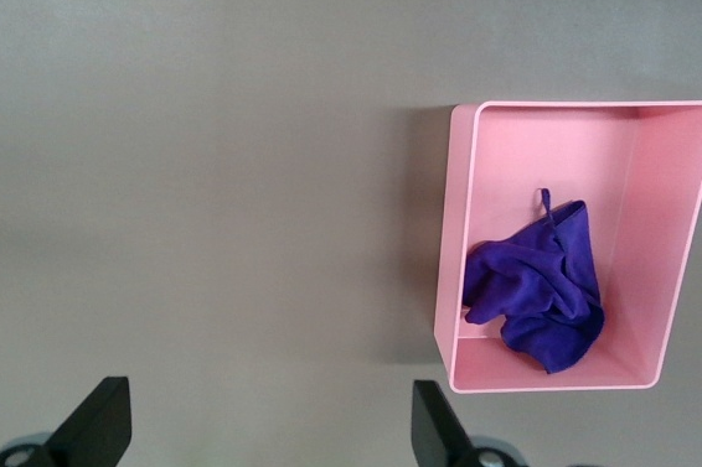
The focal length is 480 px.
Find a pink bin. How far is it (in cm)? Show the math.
Pixel: (623, 157)
Edges: (568, 103), (568, 389)
Size in pixels = 389 − 103 = 286 px
Actual size ≈ 32.9 cm
Distance = focal length × actual size ÷ size in pixels = 480 × 32.9 ÷ 286 = 55.2 cm
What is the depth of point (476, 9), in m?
0.52
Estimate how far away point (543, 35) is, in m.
0.53
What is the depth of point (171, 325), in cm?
61.5
